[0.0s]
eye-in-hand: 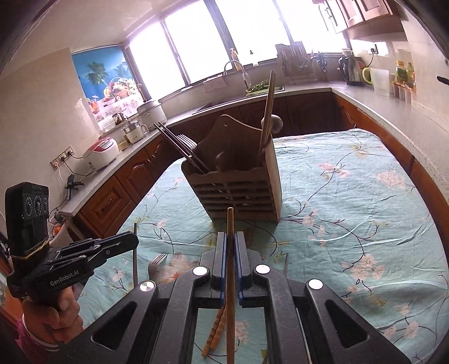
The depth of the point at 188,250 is 31 cm.
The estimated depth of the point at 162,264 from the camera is 30 cm.
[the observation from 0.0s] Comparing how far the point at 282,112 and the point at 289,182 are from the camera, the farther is the point at 282,112.
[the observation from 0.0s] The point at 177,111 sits 192 cm from the camera.
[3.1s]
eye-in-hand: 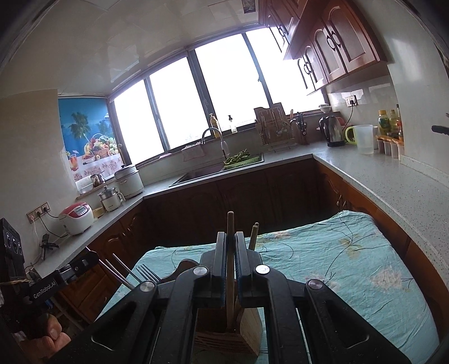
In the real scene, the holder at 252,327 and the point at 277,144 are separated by 145 cm, point to point.
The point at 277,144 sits 144 cm from the camera.
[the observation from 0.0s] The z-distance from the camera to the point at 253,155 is 28 cm.
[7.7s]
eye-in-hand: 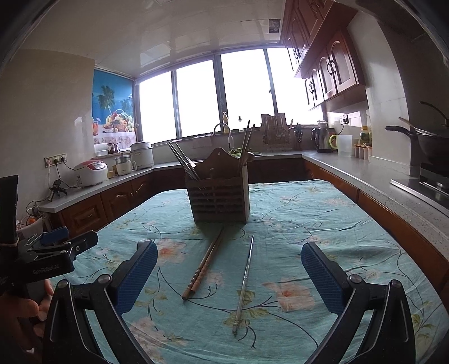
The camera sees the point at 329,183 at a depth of 63 cm.
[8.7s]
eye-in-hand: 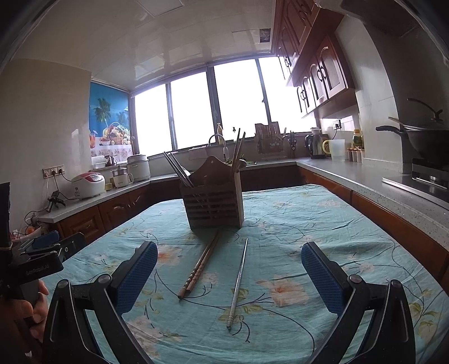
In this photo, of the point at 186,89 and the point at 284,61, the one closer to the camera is the point at 284,61.
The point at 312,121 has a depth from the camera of 190 cm.
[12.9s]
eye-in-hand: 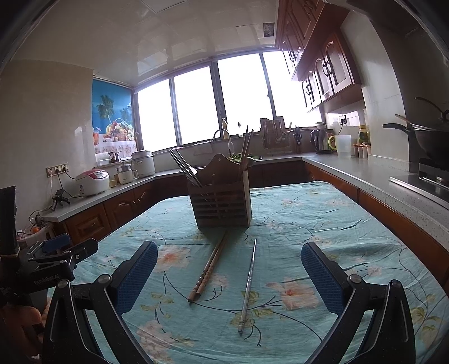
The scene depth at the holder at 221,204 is 43 cm.
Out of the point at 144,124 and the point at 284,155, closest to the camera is the point at 284,155.
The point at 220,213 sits 43 cm from the camera.
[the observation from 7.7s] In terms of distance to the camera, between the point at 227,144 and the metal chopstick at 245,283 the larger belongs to the point at 227,144.
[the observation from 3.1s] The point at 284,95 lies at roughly 157 cm from the camera.
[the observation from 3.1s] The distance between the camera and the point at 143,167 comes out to 197 cm.
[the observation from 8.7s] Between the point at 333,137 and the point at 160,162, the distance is 212 cm.
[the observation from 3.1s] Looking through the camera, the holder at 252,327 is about 18 cm away.
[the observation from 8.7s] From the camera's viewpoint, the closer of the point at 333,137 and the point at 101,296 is the point at 101,296.
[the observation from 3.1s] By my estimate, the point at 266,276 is 7 cm from the camera.
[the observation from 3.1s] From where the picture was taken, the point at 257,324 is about 20 cm away.
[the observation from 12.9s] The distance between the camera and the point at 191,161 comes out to 211 cm.
